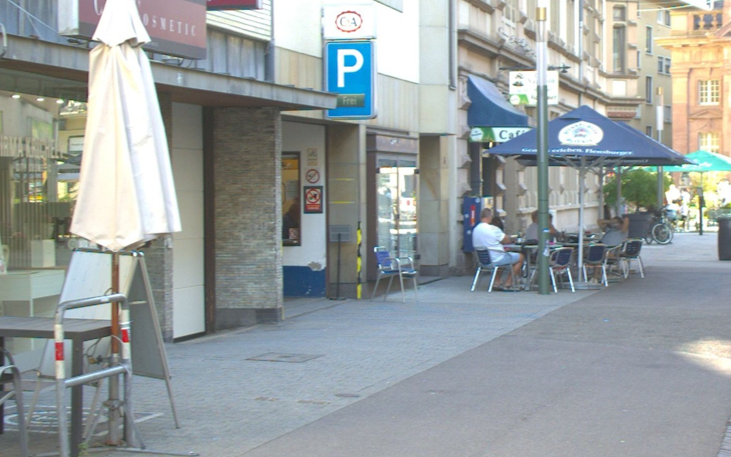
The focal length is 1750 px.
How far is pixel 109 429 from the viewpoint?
11539 mm

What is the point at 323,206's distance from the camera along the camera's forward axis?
25699 mm

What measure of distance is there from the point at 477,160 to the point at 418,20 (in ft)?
16.2

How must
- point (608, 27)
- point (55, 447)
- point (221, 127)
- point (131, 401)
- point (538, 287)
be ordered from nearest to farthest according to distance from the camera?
point (55, 447) → point (131, 401) → point (221, 127) → point (538, 287) → point (608, 27)

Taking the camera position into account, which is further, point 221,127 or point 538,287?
point 538,287

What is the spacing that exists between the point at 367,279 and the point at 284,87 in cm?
755

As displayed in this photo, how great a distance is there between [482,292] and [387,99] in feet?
17.7

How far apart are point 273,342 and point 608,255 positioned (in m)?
12.6

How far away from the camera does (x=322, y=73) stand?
74.7ft

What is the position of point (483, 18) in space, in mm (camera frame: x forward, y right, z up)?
(33701, 2280, 4021)

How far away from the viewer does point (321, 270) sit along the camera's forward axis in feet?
84.4

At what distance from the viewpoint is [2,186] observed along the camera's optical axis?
1823cm

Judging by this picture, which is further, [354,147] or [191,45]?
[354,147]

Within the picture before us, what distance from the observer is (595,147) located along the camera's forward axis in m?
28.0

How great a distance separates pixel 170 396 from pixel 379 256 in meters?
12.7

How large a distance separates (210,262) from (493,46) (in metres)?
14.6

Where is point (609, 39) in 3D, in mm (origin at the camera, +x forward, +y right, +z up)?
(53929, 7551, 5819)

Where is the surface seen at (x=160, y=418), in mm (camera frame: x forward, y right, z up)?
(11953, -1402, -1290)

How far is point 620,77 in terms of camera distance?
5746 cm

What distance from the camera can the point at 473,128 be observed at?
1285 inches

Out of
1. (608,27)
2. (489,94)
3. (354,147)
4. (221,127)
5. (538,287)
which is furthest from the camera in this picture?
(608,27)

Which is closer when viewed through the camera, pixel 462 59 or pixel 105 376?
pixel 105 376

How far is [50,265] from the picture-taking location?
16.2 m
